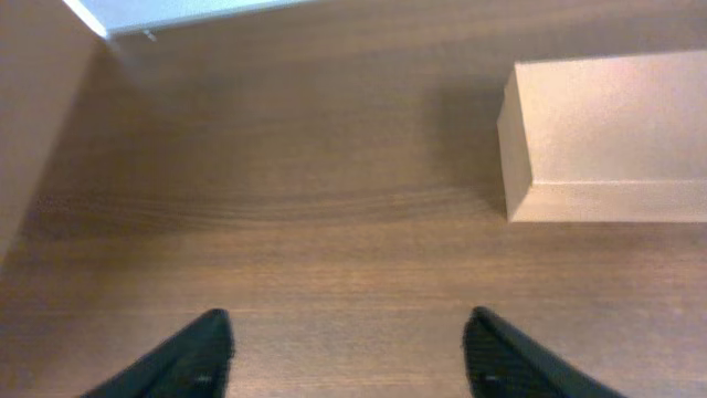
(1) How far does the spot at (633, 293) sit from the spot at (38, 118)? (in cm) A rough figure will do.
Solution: 81
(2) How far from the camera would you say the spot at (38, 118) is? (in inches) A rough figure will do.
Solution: 21
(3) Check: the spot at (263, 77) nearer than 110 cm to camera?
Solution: Yes
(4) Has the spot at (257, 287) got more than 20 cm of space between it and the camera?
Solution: Yes
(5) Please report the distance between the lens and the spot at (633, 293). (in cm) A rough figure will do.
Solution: 34
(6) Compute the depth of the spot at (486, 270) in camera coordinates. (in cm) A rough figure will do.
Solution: 37
